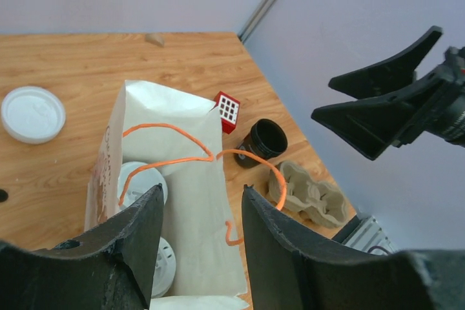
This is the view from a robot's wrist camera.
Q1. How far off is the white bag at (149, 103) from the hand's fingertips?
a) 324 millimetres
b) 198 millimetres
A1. b

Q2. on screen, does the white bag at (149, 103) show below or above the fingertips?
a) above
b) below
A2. a

